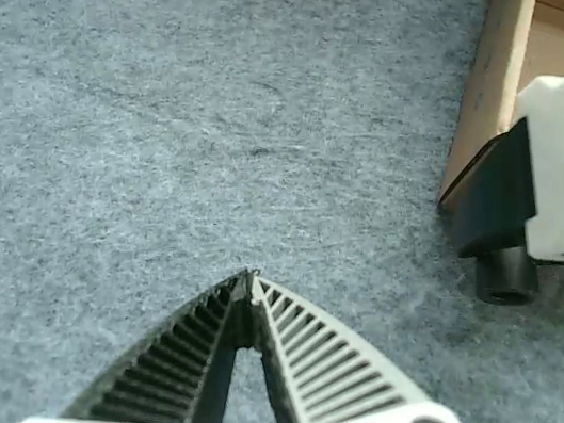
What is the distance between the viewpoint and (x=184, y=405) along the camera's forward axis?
0.275ft

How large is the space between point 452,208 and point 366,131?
51mm

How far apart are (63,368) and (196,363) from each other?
0.300 feet

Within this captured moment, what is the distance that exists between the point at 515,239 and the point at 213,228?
0.112 meters

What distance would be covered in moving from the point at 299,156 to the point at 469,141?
69mm

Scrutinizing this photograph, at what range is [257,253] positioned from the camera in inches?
7.35

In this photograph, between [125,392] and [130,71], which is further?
[130,71]

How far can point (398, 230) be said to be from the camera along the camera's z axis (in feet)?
0.644

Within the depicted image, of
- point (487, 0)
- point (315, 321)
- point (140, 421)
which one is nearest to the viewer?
point (140, 421)

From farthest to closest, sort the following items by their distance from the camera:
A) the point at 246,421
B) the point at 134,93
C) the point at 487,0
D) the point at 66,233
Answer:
the point at 487,0 > the point at 134,93 > the point at 66,233 > the point at 246,421

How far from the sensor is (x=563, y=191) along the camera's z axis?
9.4 cm

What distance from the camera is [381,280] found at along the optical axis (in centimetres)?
18.5

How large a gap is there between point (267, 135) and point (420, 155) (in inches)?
2.71

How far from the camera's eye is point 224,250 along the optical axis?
7.33 inches

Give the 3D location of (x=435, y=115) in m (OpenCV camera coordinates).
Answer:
(0.072, -0.045, 0.226)

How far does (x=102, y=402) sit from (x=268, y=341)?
3.7 cm

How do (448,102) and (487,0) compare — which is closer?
(448,102)

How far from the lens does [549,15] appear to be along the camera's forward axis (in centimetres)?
25.9

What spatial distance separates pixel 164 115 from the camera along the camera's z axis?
214 mm

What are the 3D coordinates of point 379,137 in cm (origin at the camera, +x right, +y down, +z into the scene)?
(4.4, -3.3, 21.7)

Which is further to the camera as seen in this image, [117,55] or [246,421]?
[117,55]

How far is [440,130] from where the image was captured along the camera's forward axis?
0.729ft

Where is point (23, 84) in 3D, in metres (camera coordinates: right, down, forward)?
(-0.115, -0.057, 0.216)
